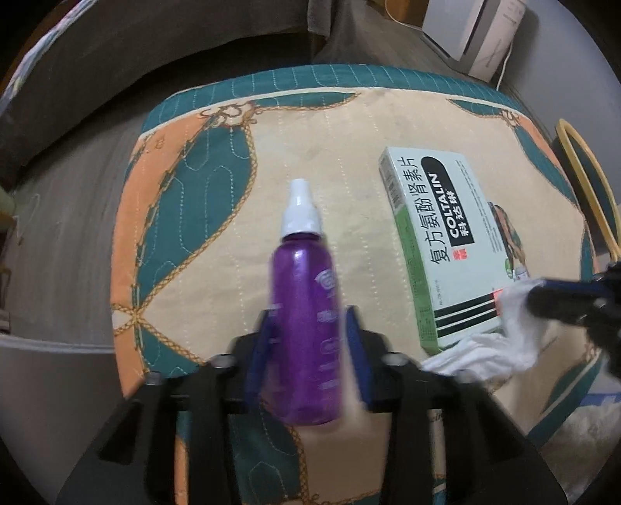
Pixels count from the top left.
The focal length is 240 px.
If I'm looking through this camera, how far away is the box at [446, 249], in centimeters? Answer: 11.9cm
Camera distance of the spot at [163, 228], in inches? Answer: 5.4in
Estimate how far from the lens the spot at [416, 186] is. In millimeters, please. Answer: 130mm
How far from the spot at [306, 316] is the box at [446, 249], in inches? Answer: 3.4in
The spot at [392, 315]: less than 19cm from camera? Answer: Yep
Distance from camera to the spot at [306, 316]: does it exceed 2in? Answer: Yep
